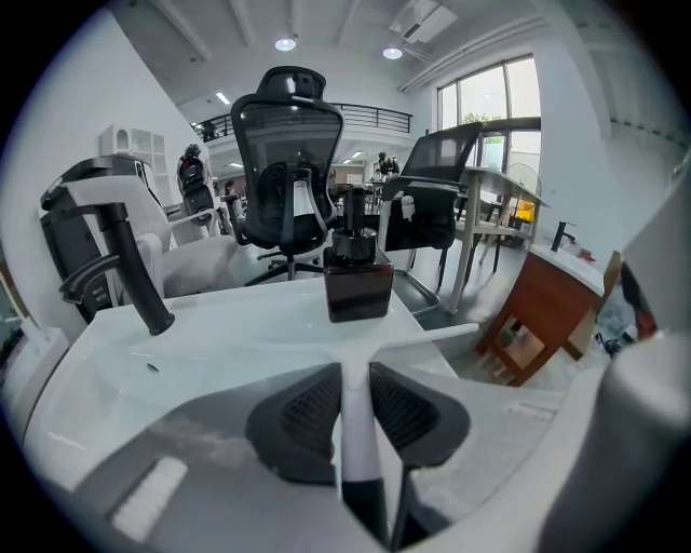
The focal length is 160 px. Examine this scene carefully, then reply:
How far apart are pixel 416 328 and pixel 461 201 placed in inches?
55.98

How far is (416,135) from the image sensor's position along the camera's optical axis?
13.191ft

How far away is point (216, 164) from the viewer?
3524 mm

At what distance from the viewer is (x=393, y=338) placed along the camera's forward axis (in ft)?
0.459

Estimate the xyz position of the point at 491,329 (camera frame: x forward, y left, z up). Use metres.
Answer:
(0.743, -0.818, -0.284)

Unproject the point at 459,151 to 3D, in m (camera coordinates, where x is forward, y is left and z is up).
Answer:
(0.489, -0.450, 0.532)

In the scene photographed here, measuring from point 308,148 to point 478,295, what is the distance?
1386 mm

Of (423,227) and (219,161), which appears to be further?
(219,161)

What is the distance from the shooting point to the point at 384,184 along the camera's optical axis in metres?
0.439

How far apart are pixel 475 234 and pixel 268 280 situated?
1.482 meters

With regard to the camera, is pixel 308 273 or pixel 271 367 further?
pixel 308 273

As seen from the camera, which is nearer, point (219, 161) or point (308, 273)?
point (308, 273)

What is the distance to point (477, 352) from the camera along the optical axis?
0.782 m

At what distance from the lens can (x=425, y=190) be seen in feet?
2.173

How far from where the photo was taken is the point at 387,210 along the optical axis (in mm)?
473

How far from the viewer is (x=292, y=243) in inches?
28.01

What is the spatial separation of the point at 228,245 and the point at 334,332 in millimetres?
718
